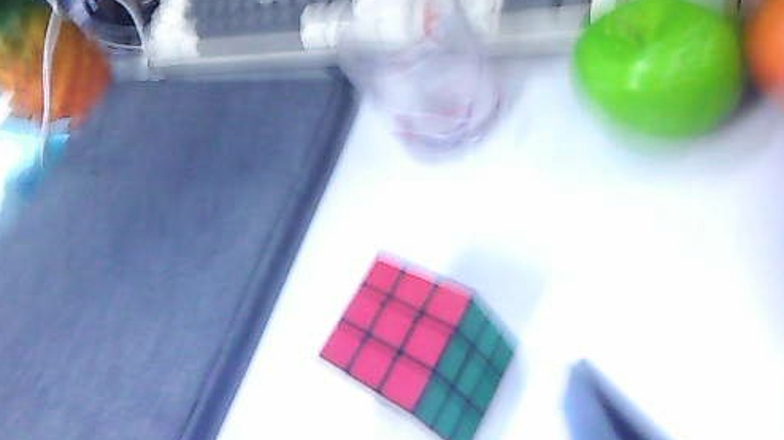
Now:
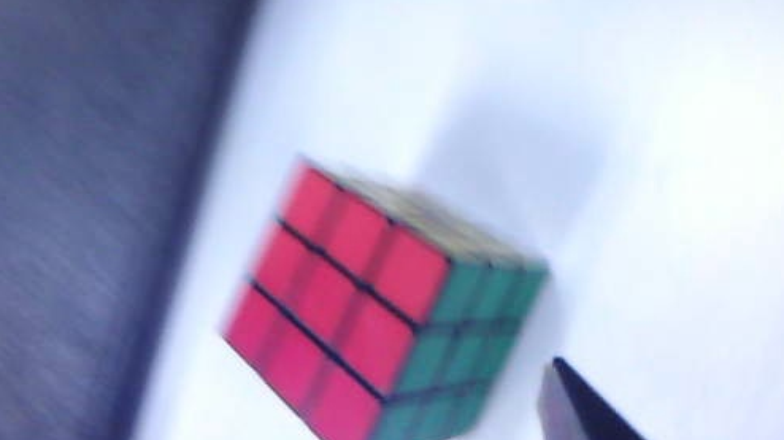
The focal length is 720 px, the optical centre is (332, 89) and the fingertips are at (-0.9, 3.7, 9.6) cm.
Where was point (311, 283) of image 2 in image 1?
[384, 317]
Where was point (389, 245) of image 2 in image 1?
[433, 296]
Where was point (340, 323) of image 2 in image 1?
[406, 334]
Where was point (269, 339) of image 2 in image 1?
[354, 350]
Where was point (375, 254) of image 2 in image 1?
[425, 300]
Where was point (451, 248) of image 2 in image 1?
[469, 299]
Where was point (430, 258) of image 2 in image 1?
[459, 298]
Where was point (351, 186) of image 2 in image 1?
[410, 270]
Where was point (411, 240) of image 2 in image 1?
[447, 292]
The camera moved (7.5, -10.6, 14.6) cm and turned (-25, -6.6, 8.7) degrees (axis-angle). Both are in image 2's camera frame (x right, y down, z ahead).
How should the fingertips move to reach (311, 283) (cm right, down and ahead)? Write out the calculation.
Match in image 1: (384, 317)
Lens distortion: small
Without the rotation = (384, 317) rotated by (25, 6.6, -8.7) degrees = (476, -20)
Shift in y = -20 - 283 = -303 px
Pixels from centre = -20 - 89 = -109 px
Depth = (focal length * move down - pixels from centre * move ahead) / shift = (720 * (-10.6) - (-109) * 14.6) / (-303) = (-7632 - (-1591.4)) / (-303) = -6040.6 / (-303) = 19.9 cm
Right of the camera = (x - centre x) * depth / focal length = (311 - 332) * 19.9 / 720 = -0.6 cm
Down from the camera = (y - centre y) * depth / focal length = (283 - 89) * 19.9 / 720 = 5.4 cm
Offset = (right, down, depth) - fingertips = (-0.6, 5.4, 19.9) - (-0.9, 3.7, 9.6) = (0.3, 1.7, 10.3) cm
Would the fingertips close on that exact spot? no
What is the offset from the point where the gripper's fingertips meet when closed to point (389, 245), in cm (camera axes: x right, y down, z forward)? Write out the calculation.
Match in image 1: (433, 296)
Lens distortion: small
Without the rotation = (433, 296) rotated by (25, 6.6, -8.7) degrees = (523, -47)
Shift in y = -47 - 245 = -292 px
Pixels from centre = -47 - 89 = -136 px
Depth = (focal length * move down - pixels from centre * move ahead) / shift = (720 * (-10.6) - (-136) * 14.6) / (-292) = (-7632 - (-1985.6)) / (-292) = -5646.4 / (-292) = 19.3 cm
Right of the camera = (x - centre x) * depth / focal length = (389 - 332) * 19.3 / 720 = 1.5 cm
Down from the camera = (y - centre y) * depth / focal length = (245 - 89) * 19.3 / 720 = 4.2 cm
Offset = (right, down, depth) - fingertips = (1.5, 4.2, 19.3) - (-0.9, 3.7, 9.6) = (2.4, 0.5, 9.7) cm
Would the fingertips close on that exact spot? no
